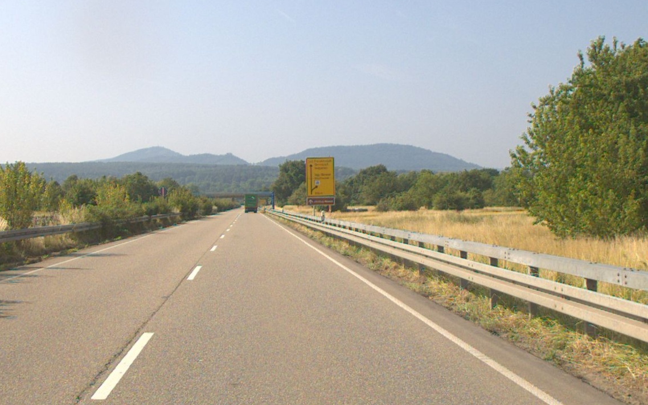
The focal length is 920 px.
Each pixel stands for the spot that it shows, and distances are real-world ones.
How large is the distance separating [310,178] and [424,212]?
10.4 meters

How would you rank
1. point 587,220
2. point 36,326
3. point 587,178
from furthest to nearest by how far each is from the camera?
point 587,178 > point 587,220 > point 36,326

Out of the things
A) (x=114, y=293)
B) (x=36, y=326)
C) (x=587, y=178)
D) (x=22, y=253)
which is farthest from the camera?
(x=587, y=178)

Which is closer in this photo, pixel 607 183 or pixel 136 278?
pixel 136 278

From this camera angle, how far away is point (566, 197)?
42178 millimetres

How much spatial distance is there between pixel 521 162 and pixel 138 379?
34.9 meters

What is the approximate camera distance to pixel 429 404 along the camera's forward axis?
720 cm

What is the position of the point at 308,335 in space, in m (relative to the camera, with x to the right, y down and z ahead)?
(-0.18, 1.50, 10.90)

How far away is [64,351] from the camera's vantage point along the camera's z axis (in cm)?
948

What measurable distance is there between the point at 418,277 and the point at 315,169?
58501 millimetres

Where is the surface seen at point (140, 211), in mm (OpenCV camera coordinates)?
(-11155, 503, 55552)

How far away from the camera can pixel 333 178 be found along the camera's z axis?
258 feet

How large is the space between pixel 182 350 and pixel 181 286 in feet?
25.1

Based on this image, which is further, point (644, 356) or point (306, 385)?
point (644, 356)

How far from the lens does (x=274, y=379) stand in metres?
8.24

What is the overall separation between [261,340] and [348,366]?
184 cm

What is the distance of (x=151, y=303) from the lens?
1418 cm

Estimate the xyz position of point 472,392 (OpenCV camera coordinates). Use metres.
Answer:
(1.22, 1.50, 7.68)

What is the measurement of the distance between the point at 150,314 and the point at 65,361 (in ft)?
12.8

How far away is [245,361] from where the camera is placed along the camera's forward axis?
355 inches

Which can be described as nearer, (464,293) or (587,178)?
(464,293)

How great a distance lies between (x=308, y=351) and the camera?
31.9 feet

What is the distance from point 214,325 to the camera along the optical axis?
1181 cm
